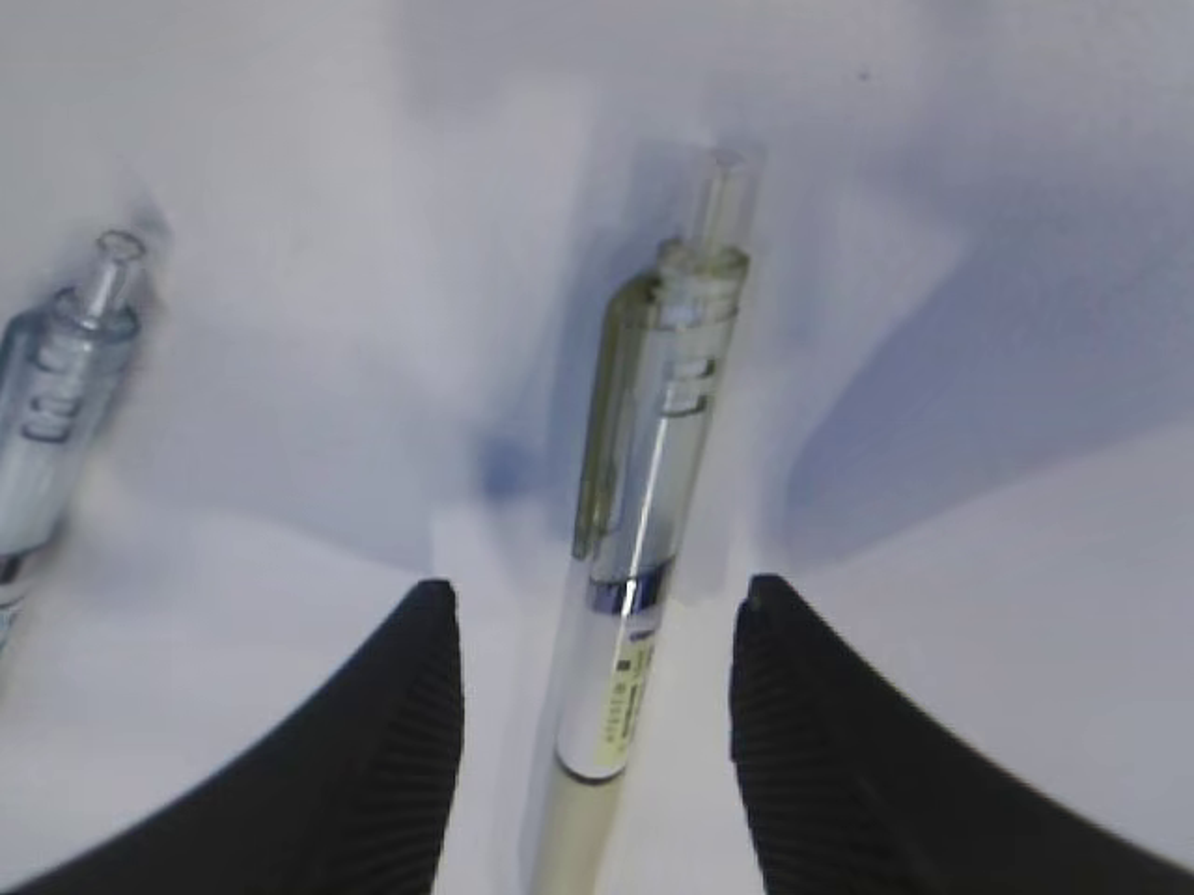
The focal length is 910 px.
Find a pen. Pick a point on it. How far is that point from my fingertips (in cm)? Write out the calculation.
Where the fingertips would meet: pixel (593, 602), depth: about 12.1 cm
Pen: pixel (668, 321), depth: about 10.8 cm
Forward = object depth - fingertip depth = 10.8 - 12.1 = -1.3 cm
Right of the fingertips: about 0.9 cm
Down from the fingertips: about -3.6 cm
Total distance = sqrt(forward^2 + right^2 + down^2) = sqrt((-1.3)^2 + 0.9^2 + (-3.6)^2) = 3.9 cm
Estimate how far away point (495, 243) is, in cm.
11.4
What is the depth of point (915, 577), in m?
0.13
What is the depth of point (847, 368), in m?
0.12
